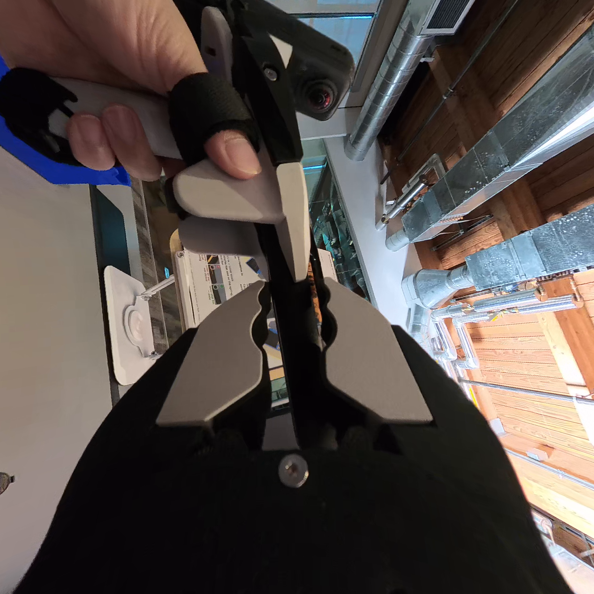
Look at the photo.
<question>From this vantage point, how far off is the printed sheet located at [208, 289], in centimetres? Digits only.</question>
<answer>48.8</answer>
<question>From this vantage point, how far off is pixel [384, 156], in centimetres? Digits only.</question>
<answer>348.8</answer>
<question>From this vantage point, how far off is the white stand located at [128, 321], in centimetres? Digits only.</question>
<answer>49.2</answer>
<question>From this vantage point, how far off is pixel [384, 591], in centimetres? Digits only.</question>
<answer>3.7</answer>
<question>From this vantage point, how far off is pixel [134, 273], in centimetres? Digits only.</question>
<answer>58.6</answer>
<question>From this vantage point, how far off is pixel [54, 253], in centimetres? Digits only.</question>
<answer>34.9</answer>
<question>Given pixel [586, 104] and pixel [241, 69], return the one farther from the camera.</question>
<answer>pixel [586, 104]</answer>
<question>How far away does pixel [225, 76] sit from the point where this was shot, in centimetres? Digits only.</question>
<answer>12.4</answer>
